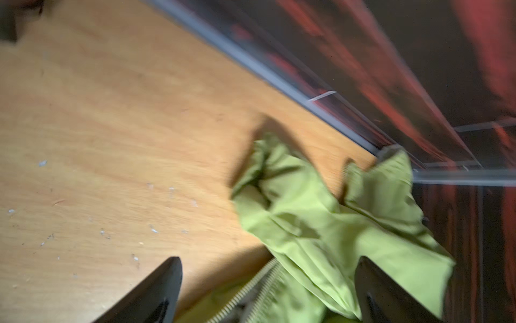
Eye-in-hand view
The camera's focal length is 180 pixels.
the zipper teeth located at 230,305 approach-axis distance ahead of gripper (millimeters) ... 61
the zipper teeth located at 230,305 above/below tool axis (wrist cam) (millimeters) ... 148 down
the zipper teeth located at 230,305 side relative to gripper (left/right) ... left
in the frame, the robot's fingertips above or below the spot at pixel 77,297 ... above
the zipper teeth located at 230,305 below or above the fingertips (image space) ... below
